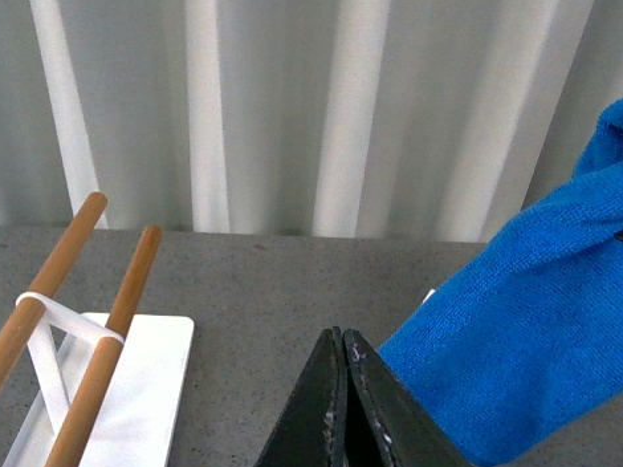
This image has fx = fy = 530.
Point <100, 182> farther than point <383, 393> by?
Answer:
~487 mm.
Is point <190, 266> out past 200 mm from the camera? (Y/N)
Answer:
Y.
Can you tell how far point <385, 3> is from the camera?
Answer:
~480 mm.
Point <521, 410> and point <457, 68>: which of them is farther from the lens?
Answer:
Point <457, 68>.
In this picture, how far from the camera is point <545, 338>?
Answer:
~222 mm.
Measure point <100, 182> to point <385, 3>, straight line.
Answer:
~344 mm.
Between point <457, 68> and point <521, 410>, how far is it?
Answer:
~414 mm.
